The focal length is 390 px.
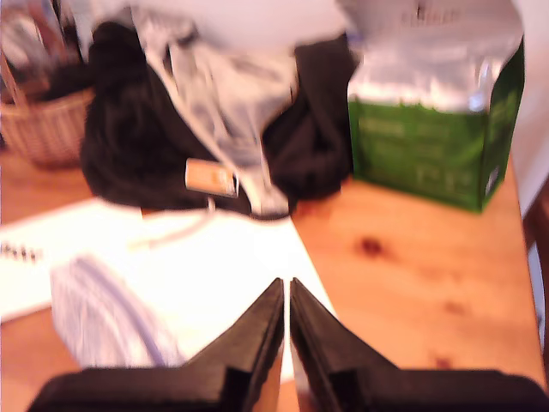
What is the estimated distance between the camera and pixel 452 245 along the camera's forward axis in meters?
0.431

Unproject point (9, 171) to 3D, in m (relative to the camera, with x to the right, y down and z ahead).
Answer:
(-0.523, -0.071, 0.751)

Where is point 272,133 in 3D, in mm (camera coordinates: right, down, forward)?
(-12, -111, 577)

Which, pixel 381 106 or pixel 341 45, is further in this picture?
pixel 341 45

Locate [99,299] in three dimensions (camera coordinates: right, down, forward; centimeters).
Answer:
(-14.8, 7.4, 31.9)

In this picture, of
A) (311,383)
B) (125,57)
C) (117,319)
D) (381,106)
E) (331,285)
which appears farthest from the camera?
(125,57)

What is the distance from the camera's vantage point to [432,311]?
0.363m

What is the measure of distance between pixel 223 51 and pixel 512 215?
0.602 metres

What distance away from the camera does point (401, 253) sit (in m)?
0.430

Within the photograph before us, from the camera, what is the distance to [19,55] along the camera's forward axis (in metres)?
0.702

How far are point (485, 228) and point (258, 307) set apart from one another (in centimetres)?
41.9

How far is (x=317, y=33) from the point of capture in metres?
0.703

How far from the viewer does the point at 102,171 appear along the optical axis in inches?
24.35

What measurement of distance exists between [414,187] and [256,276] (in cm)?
23.9

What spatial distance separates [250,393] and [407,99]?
44.3cm

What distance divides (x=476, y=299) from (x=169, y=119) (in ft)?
1.609

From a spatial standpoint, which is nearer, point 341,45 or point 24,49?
point 341,45

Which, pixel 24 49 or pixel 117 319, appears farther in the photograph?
pixel 24 49

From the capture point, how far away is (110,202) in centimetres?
59.9

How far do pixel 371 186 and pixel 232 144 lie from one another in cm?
22.1

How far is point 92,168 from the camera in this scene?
2.067ft

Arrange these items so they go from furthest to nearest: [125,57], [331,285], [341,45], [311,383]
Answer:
[125,57]
[341,45]
[331,285]
[311,383]

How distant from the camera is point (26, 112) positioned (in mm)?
655
